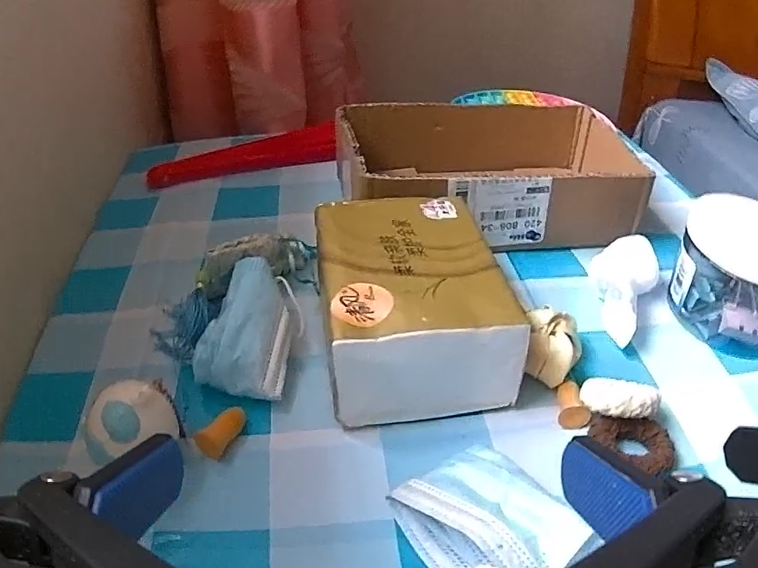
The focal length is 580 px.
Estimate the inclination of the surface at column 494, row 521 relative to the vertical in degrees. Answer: Roughly 70 degrees.
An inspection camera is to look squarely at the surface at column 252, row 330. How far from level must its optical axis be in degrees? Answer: Roughly 67 degrees.
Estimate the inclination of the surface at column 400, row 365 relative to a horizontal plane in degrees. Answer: Roughly 87 degrees.
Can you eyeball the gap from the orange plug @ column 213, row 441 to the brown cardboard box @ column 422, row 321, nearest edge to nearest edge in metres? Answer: Roughly 0.05 metres.
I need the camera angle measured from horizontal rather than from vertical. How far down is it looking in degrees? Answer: Roughly 37 degrees.
